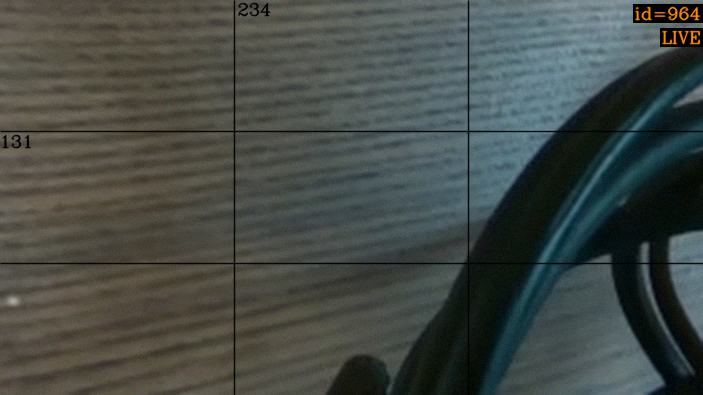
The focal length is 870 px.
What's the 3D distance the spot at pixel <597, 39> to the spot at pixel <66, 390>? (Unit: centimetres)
approximately 11.1 cm
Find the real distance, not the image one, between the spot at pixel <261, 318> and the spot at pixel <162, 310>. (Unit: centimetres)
approximately 1.6 cm
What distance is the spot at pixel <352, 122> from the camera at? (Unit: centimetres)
approximately 14.4 cm
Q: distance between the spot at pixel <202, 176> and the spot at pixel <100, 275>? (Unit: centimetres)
approximately 2.0 cm
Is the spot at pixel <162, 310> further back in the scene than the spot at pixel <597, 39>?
no
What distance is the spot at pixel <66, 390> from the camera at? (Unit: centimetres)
approximately 12.8 cm
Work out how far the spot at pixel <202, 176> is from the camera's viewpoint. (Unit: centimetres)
approximately 13.3 cm
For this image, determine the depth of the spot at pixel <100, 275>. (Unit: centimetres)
approximately 12.8 cm
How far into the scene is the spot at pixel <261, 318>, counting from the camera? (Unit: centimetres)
approximately 14.0 cm
